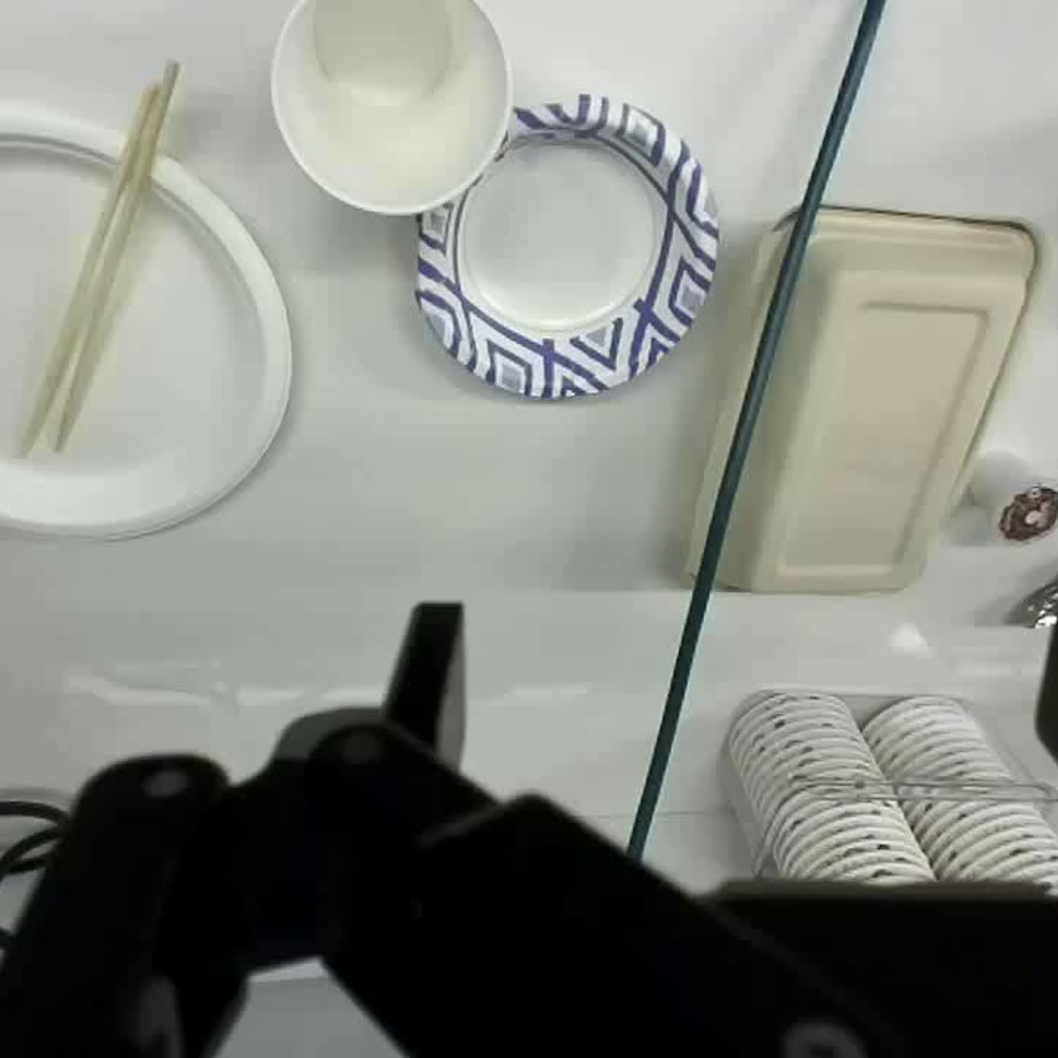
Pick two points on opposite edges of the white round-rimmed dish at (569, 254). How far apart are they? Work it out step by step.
Physical size ≈ 15.0 cm
Edges: (469, 369), (676, 136)
Apparent size = √((676 − 469)² + (369 − 136)²) = 312 px
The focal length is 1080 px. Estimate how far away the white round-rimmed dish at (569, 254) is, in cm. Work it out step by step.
Depth = focal length × physical size ÷ apparent size = 1080 × 15.0 ÷ 312 = 51.9 cm
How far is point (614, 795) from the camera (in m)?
0.800
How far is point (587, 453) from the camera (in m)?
0.623
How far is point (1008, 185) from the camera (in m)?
0.576
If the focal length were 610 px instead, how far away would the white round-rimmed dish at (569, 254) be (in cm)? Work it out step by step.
Depth = focal length × physical size ÷ apparent size = 610 × 15.0 ÷ 312 = 29.3 cm
